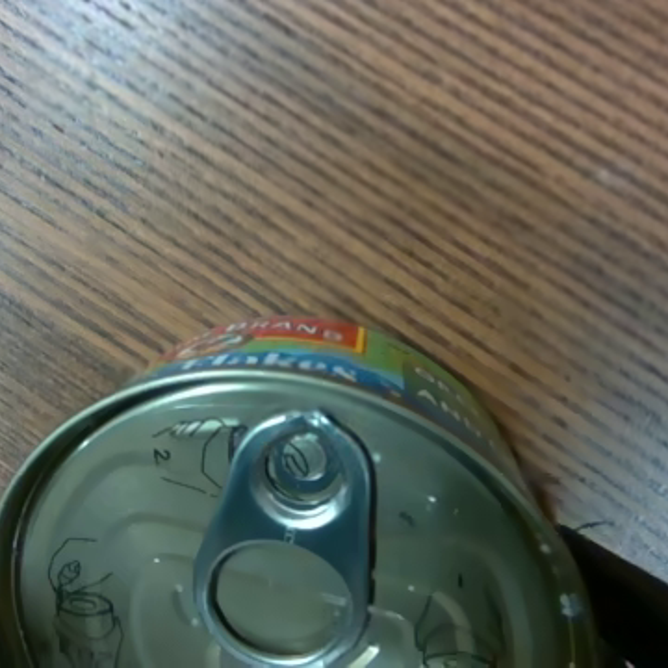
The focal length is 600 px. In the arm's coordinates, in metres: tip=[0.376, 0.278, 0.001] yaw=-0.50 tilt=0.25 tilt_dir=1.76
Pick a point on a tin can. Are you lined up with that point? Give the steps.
Tin can: pixel (282, 529)
Where the gripper would land: (256, 553)
Offset right in the picture ≈ 0.007 m
Offset up in the picture ≈ 0.017 m
Picture right, in the arm's axes = (cos(yaw), sin(yaw)) = (cos(-0.50), sin(-0.50)) = (0.878, -0.479)
Picture up, in the arm's axes = (-sin(yaw), cos(yaw)) = (0.479, 0.878)
Move = offset right · picture right + offset up · picture up = 0.007 · (0.878, -0.479) + 0.017 · (0.479, 0.878) = (0.014, 0.012) m
New position = tip + move = (0.376, 0.278) + (0.014, 0.012) = (0.390, 0.290) m
Distance to move = √(0.014² + 0.012²) = 0.018 m
Lined up (within 0.02 m)? 0.018 < 0.02, so yes
